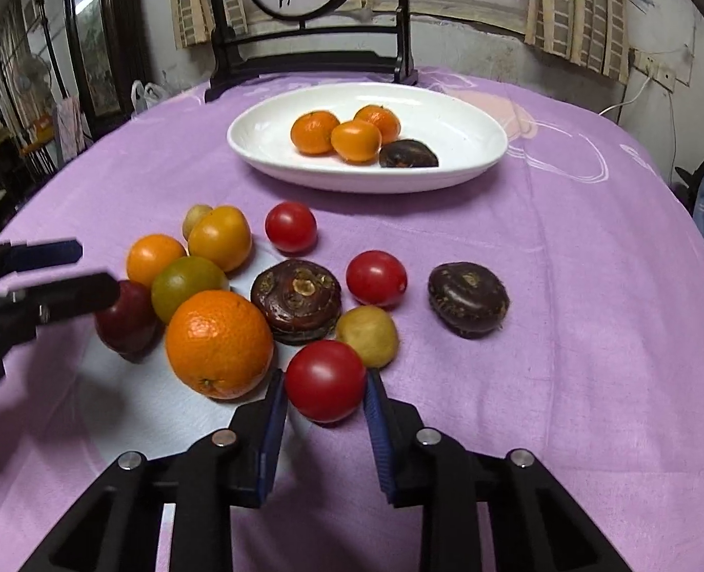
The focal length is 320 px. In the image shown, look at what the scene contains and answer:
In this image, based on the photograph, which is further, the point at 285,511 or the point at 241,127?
the point at 241,127

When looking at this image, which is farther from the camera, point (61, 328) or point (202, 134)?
point (202, 134)

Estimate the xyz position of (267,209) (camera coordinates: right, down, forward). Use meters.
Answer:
(-0.059, -0.055, 0.215)

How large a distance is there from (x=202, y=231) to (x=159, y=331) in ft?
0.199

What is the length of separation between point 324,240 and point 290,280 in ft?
0.180

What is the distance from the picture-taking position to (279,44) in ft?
3.053

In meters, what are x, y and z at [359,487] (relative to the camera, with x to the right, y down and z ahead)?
(0.004, 0.076, 0.102)

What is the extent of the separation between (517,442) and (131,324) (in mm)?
184

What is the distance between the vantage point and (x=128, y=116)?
1.081 meters

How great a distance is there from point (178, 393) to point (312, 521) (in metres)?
0.085

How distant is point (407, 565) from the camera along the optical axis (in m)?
0.080

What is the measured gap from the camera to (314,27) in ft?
1.269

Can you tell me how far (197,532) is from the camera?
0.040 metres

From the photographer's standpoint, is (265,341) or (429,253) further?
(429,253)

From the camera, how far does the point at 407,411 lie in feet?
0.296

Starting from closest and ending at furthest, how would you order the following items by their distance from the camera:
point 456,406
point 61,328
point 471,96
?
1. point 456,406
2. point 61,328
3. point 471,96

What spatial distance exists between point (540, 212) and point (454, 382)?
0.530ft

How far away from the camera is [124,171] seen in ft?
0.936

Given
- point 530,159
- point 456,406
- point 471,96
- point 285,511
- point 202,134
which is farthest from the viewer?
point 471,96

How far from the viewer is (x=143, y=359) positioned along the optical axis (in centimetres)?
13.8

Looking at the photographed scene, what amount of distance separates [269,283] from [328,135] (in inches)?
6.07

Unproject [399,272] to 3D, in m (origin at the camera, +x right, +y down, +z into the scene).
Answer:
(0.022, -0.006, 0.144)

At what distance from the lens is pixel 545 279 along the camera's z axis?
0.166m
